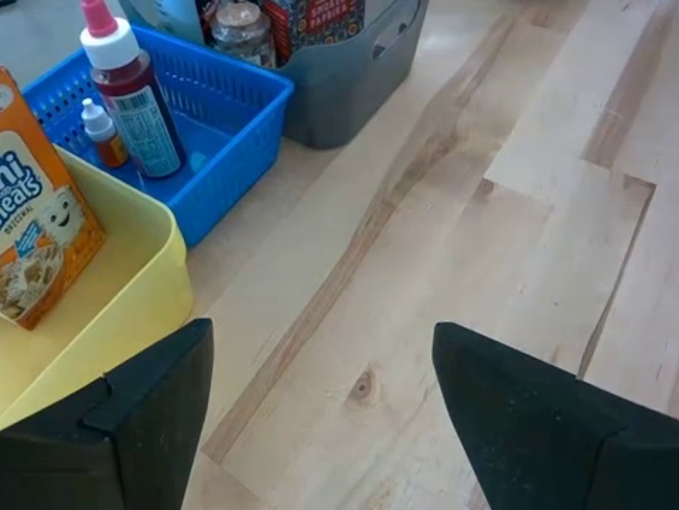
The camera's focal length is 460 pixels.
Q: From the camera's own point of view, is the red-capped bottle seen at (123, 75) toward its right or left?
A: Left
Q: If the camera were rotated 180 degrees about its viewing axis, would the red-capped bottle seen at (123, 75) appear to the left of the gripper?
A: No
